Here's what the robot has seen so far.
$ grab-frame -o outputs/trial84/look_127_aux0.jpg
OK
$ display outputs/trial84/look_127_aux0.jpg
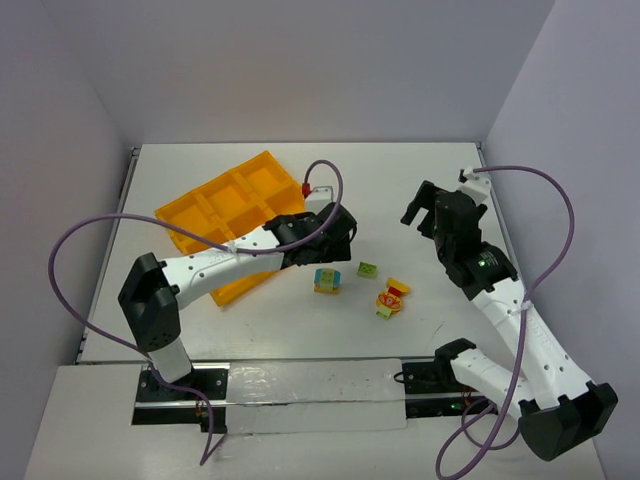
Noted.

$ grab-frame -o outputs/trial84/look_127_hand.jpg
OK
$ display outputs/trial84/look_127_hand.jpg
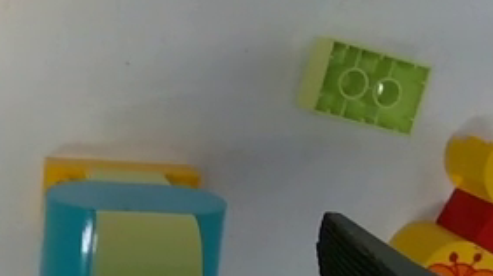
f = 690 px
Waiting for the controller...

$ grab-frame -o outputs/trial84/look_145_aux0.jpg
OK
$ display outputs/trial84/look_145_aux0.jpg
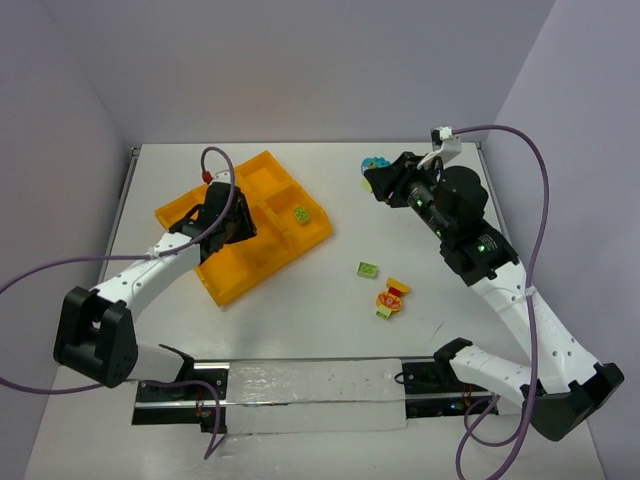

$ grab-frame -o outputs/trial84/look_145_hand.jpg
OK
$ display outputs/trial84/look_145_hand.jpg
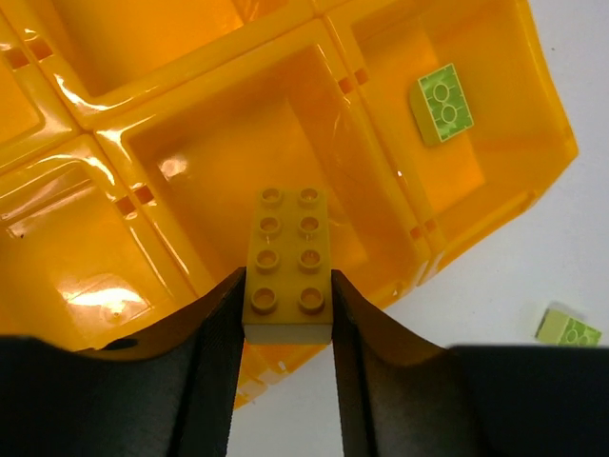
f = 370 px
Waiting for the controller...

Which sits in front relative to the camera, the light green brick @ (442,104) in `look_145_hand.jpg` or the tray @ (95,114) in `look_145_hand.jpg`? the tray
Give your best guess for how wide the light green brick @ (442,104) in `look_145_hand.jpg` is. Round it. approx. 0.04 m
